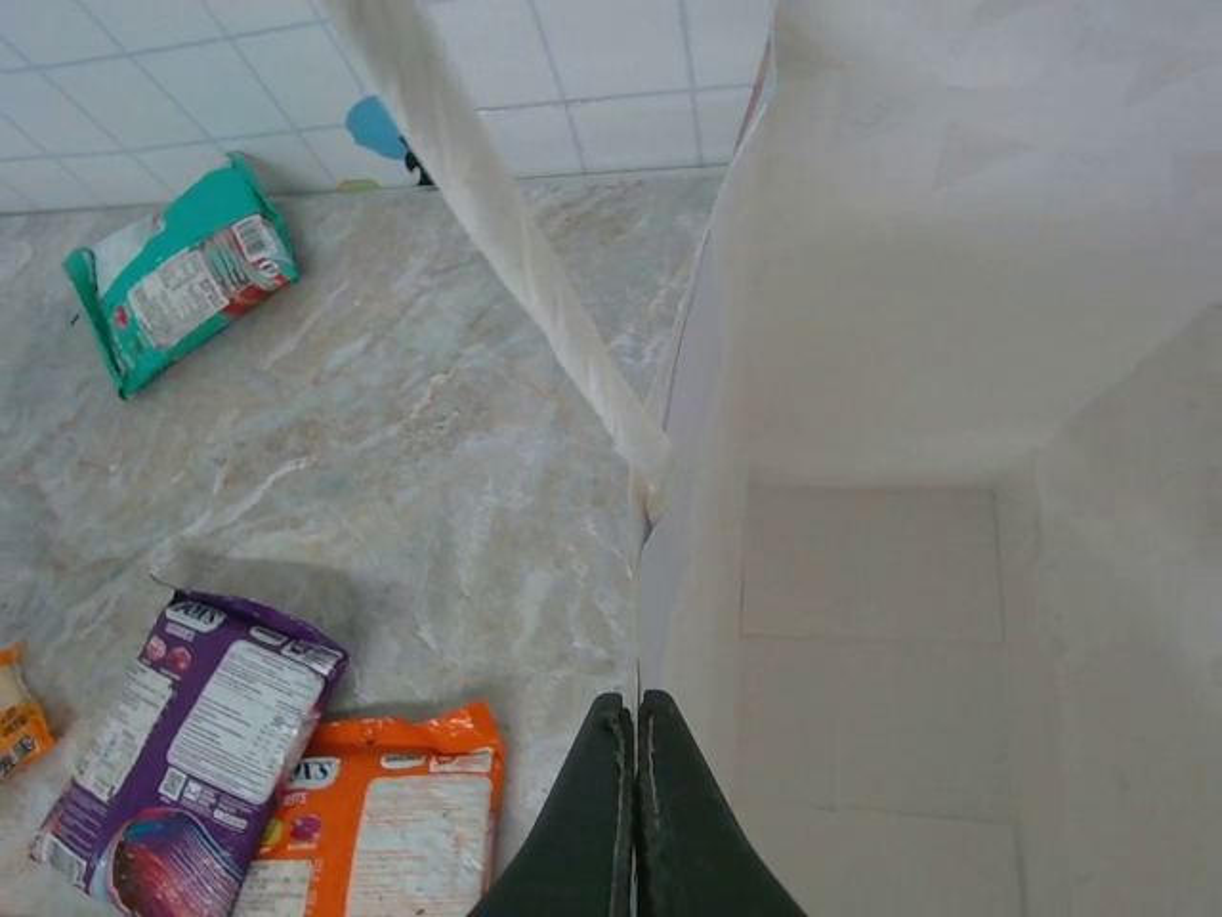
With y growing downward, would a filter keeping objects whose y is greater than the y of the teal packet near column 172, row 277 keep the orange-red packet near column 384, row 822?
yes
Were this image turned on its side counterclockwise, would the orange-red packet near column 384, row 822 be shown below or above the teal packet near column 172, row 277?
above
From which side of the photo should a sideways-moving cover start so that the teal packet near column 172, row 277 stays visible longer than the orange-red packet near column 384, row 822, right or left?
right
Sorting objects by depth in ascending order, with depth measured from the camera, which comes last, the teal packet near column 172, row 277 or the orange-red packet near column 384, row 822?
the teal packet
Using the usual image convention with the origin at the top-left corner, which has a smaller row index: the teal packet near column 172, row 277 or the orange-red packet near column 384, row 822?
the teal packet
